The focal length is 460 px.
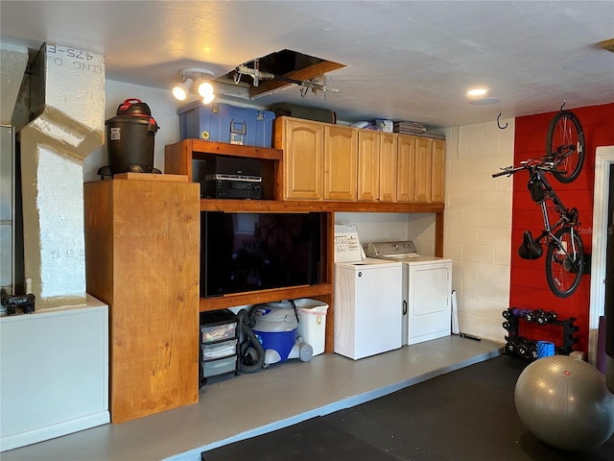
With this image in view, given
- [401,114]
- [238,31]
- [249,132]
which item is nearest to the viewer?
[238,31]

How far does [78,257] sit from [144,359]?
0.82 meters

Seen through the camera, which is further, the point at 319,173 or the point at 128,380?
the point at 319,173

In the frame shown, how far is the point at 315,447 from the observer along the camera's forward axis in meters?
2.95

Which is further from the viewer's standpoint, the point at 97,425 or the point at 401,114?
the point at 401,114

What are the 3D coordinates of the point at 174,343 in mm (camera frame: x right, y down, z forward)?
(-948, 804, 3291)

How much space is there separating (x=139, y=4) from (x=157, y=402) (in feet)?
8.29

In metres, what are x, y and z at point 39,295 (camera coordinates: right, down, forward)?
(-1.67, 0.41, 2.89)

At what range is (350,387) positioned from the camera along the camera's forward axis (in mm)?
3750

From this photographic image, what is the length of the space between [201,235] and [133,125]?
98 centimetres

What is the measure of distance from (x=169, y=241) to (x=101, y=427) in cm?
128

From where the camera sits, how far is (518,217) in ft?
16.1

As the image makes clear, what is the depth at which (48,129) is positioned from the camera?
2.88 m

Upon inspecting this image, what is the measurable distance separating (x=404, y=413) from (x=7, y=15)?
3.57 m

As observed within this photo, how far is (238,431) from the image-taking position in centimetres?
299

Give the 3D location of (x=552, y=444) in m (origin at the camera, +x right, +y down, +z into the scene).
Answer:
(1.55, 1.35, 2.92)

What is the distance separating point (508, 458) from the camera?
9.45 feet

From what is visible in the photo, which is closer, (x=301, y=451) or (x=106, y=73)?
(x=301, y=451)

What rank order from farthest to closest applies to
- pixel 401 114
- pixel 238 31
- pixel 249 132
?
1. pixel 401 114
2. pixel 249 132
3. pixel 238 31

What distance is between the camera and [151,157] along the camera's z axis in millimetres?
3488

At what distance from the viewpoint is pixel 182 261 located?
10.9ft

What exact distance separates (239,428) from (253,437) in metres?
0.11

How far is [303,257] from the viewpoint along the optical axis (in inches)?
174
